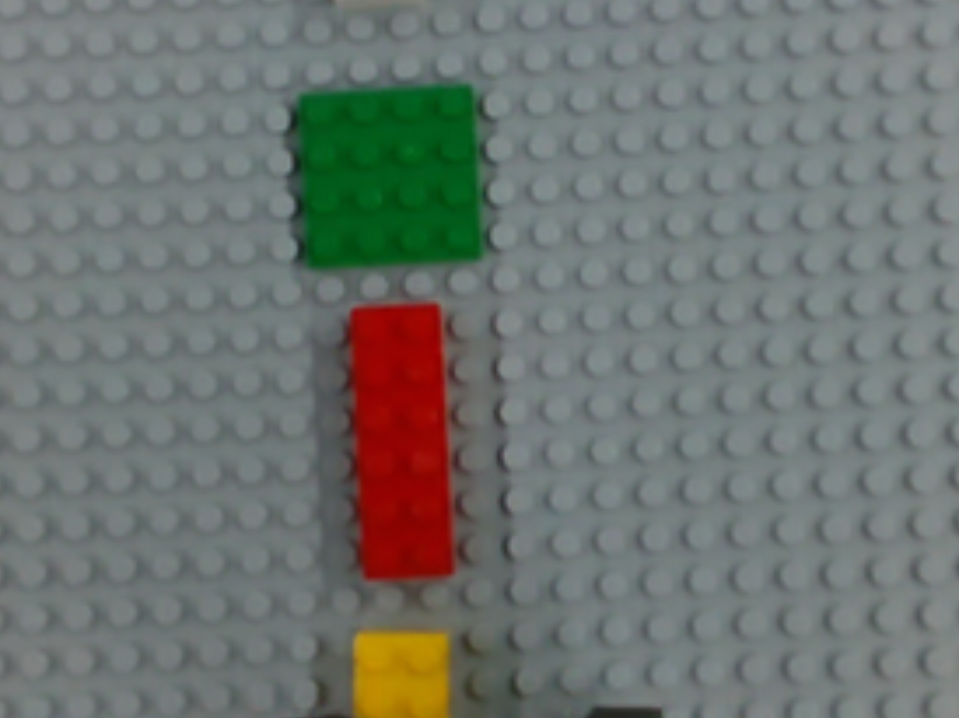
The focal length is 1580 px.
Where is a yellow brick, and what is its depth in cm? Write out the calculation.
Location: (400, 656)
Endpoints: (358, 709), (445, 707)
Size in pixels = √((445 − 358)² + (709 − 707)²) = 87 px
Real size ≈ 1.5 cm
Depth = focal length × real size ÷ size in pixels = 1580 × 1.5 ÷ 87 = 27.2 cm
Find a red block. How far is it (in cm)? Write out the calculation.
Location: (390, 330)
Endpoints: (395, 305), (409, 574)
Size in pixels = √((409 − 395)² + (574 − 305)²) = 269 px
Real size ≈ 4.7 cm
Depth = focal length × real size ÷ size in pixels = 1580 × 4.7 ÷ 269 = 27.6 cm
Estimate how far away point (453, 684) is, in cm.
27.9
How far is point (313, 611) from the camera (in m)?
0.279
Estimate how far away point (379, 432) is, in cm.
27.4
